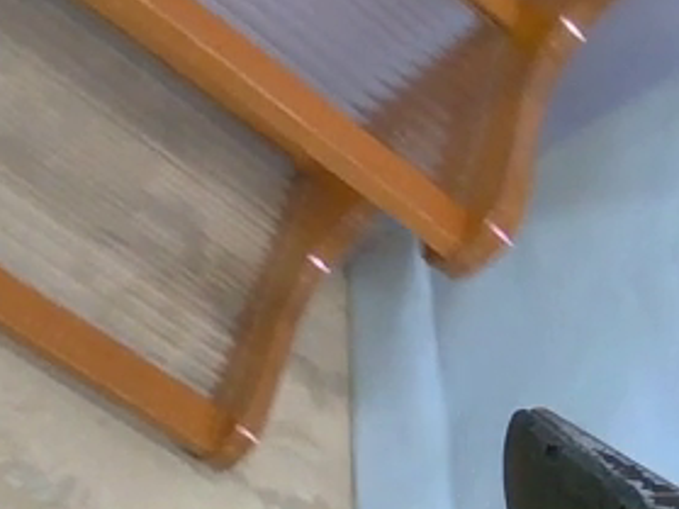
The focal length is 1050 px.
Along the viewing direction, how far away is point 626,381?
That's 39.0 cm.

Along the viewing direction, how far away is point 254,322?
That's 48.0 cm.

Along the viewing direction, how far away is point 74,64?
That's 48.4 cm.

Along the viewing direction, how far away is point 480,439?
That's 43.7 cm.

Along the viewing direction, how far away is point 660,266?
That's 40.2 cm.

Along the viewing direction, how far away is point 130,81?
That's 50.3 cm.

